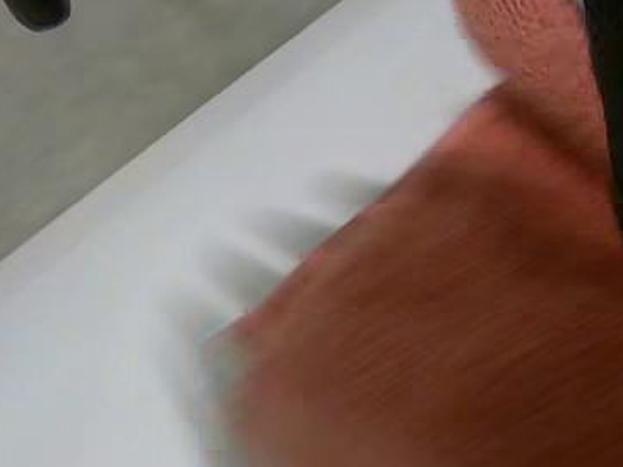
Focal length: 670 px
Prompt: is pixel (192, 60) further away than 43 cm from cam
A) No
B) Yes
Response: B

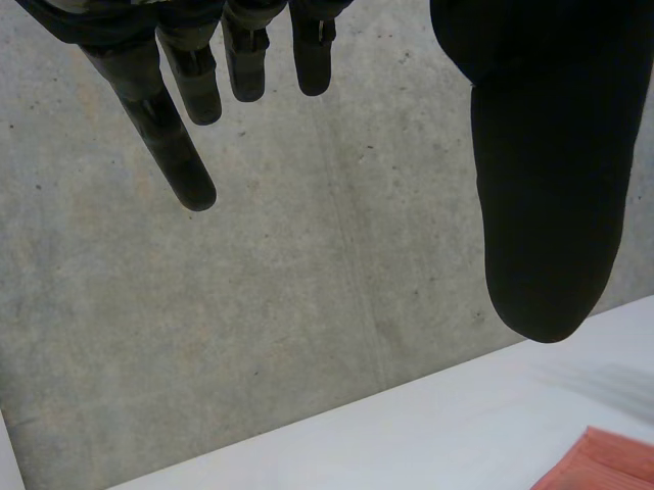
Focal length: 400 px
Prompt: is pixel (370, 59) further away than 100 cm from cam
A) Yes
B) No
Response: B

